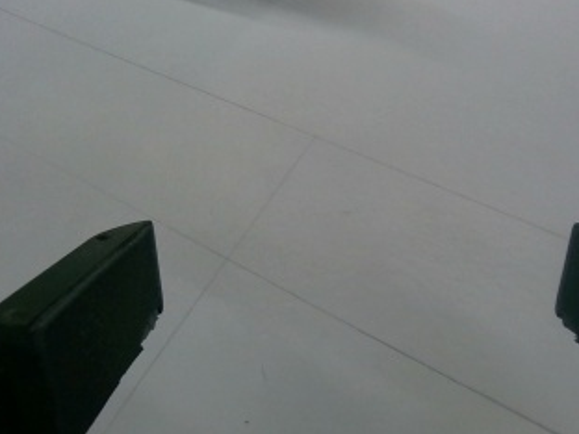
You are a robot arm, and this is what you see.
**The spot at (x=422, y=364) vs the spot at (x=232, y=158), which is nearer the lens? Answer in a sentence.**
The spot at (x=422, y=364) is in front.

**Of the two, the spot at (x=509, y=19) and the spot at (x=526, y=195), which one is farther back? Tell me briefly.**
The spot at (x=509, y=19), I'd say.

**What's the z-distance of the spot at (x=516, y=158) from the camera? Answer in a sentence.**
It's roughly 22.3 centimetres from the lens.

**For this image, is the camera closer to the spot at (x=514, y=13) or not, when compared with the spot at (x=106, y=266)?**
no

